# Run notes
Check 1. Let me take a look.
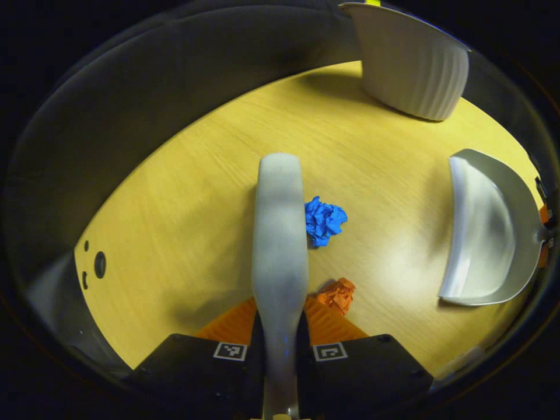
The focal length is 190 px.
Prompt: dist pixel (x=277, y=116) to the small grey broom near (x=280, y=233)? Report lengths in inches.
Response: 7.9

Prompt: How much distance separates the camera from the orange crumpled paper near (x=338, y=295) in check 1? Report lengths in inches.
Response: 5.0

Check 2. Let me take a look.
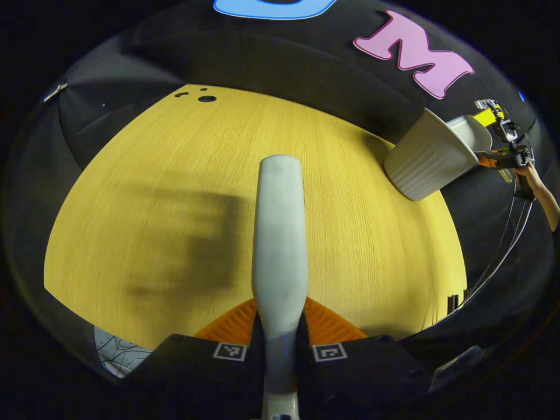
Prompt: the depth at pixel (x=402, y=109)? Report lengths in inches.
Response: 16.9

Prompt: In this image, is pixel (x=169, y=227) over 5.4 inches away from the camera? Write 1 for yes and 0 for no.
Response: 1

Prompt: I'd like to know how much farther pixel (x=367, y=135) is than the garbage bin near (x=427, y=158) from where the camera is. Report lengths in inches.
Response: 9.0

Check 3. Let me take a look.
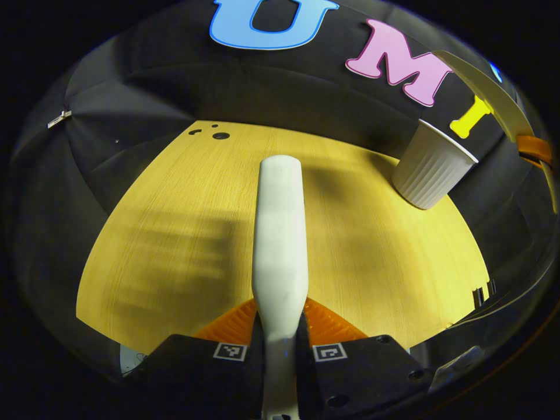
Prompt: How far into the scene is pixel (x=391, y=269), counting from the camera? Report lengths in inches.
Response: 11.4

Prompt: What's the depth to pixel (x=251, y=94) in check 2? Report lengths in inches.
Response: 18.9

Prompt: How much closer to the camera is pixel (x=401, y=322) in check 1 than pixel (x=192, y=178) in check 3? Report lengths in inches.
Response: 9.8

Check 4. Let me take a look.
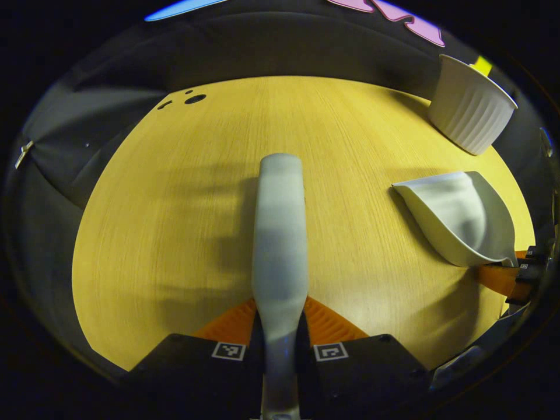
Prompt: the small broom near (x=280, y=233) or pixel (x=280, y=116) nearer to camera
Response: small broom near (x=280, y=233)

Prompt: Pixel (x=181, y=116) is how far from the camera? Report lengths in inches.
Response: 11.1

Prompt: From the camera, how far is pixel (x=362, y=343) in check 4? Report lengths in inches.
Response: 2.4

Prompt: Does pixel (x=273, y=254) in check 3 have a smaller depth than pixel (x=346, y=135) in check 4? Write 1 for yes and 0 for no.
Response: 1

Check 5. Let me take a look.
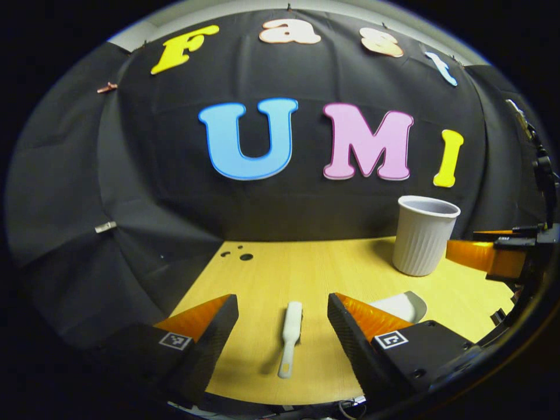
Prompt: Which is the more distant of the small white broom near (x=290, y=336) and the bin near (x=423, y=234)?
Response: bin

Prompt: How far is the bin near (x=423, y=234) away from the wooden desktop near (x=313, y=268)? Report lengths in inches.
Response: 15.2

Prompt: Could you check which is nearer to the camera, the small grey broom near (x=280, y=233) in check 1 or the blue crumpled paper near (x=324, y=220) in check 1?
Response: small grey broom

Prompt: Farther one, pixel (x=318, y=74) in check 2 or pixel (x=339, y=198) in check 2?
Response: pixel (x=318, y=74) in check 2

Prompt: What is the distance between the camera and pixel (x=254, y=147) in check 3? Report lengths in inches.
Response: 19.2

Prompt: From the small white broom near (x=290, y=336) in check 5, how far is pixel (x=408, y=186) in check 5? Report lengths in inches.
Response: 27.9

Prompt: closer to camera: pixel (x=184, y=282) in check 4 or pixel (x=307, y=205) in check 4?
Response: pixel (x=184, y=282) in check 4

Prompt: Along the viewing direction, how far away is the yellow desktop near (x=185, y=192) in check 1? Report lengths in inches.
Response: 7.9

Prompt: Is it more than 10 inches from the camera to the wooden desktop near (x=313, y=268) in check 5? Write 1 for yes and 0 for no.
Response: 1

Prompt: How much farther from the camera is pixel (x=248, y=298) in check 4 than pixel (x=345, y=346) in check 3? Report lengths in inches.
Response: 3.0

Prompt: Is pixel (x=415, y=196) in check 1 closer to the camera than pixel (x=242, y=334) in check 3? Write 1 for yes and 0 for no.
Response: 0

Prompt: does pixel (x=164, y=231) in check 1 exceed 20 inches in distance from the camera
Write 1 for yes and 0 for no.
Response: 0

